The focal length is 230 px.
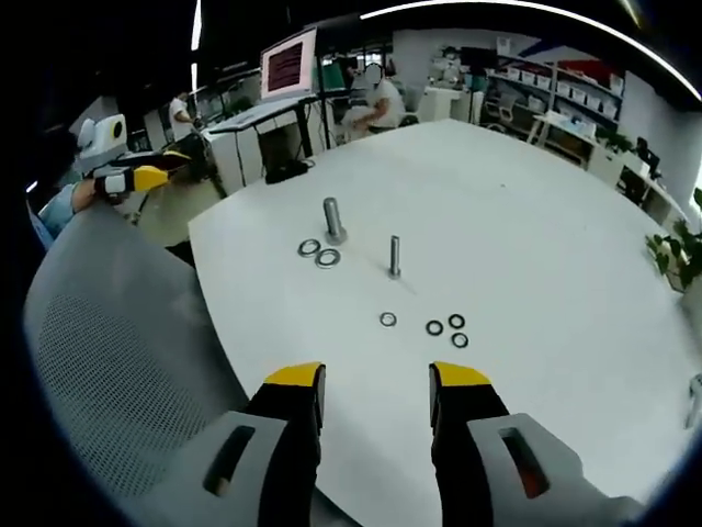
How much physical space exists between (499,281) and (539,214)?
23.9 centimetres

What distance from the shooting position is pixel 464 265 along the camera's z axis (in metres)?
0.30

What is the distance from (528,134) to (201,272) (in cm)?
571.2

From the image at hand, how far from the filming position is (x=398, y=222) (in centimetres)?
36.9

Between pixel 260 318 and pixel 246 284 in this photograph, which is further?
pixel 246 284

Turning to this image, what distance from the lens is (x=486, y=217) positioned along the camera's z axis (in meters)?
0.37

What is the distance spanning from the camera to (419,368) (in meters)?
0.21

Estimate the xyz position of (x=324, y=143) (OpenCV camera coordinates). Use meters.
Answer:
(-0.418, -1.164, 2.039)

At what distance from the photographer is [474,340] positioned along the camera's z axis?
22.0 cm

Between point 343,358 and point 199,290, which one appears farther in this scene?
point 199,290

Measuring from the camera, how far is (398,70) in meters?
3.69

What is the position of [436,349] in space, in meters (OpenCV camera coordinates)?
(0.071, 0.090, 0.219)

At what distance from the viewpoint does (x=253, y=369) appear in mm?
212

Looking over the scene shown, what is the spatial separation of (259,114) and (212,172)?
3247mm

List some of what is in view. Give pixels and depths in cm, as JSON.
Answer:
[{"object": "white table", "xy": [527, 220], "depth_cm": 36.0}, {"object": "thin grey metal threaded stud", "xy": [395, 256], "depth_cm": 26.5}, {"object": "thicker grey metal stud", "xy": [333, 220], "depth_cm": 31.6}]

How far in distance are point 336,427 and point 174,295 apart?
0.28m

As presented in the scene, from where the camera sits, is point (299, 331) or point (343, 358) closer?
point (343, 358)

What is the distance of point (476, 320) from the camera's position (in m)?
0.24
